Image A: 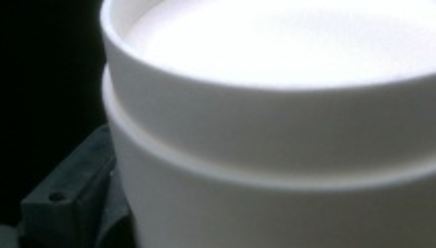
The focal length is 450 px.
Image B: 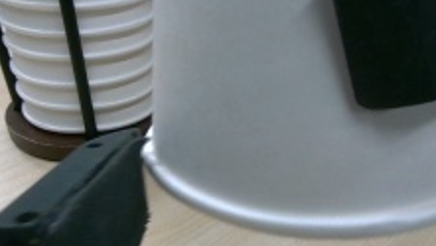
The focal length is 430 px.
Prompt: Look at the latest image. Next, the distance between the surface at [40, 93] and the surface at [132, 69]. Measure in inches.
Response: Approx. 2.0 inches

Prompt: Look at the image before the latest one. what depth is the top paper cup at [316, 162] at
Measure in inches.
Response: Approx. 1.9 inches

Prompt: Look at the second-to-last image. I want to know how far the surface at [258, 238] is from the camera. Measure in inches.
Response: Approx. 2.1 inches

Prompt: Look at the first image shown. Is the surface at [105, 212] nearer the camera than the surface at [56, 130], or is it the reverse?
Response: The surface at [105, 212]

